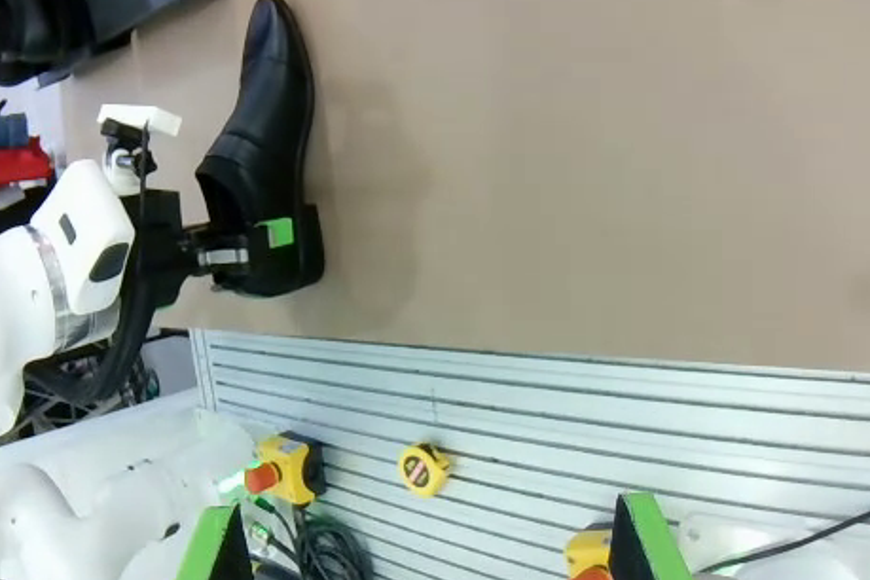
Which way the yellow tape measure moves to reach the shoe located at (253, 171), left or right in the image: left.
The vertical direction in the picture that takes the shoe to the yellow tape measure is down.
